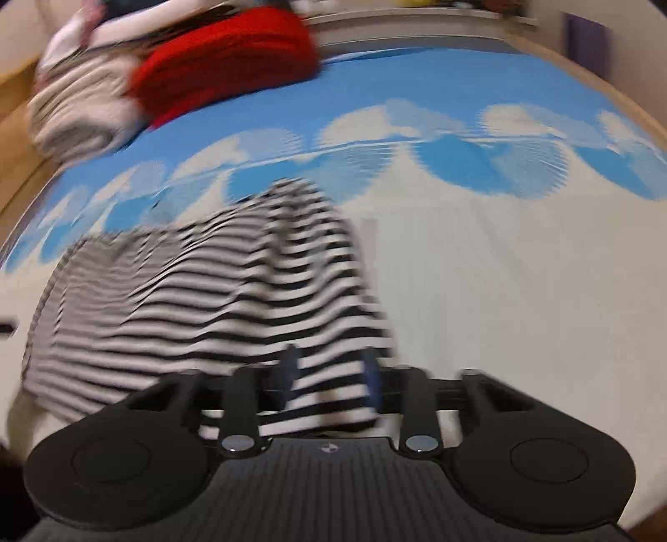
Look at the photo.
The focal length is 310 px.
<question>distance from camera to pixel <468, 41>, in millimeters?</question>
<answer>About 848 mm.</answer>
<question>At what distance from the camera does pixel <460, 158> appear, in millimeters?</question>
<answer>About 394 mm.</answer>
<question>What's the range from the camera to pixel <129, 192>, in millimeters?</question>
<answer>About 573 mm.</answer>
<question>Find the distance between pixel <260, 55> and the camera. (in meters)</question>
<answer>About 0.674 m.</answer>
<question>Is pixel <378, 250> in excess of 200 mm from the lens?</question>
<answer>Yes.</answer>
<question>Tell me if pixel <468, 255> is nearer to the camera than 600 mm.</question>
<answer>Yes.</answer>
